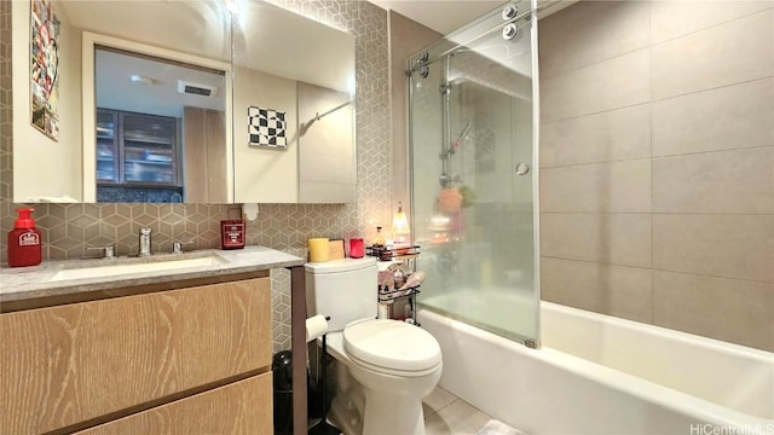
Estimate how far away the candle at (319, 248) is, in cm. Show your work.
Opposite edges: (319, 237), (319, 262)
Physical span ≈ 13.1 cm
Span in the image = 262 - 237 = 25 px
Focal length ≈ 320 px
Depth = focal length * physical span / span in the image = 320 * 13.1 / 25 = 167.7 cm
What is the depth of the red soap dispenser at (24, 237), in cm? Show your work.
Opposite edges: (23, 207), (25, 266)
Physical span ≈ 18.6 cm
Span in the image = sqrt((25 - 23)^2 + (266 - 207)^2) = 59 px
Depth = focal length * physical span / span in the image = 320 * 18.6 / 59 = 100.9 cm
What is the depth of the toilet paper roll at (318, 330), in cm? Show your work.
Opposite edges: (317, 314), (316, 339)
Physical span ≈ 11.2 cm
Span in the image = sqrt((317 - 316)^2 + (339 - 314)^2) = 25 px
Depth = focal length * physical span / span in the image = 320 * 11.2 / 25 = 143.4 cm
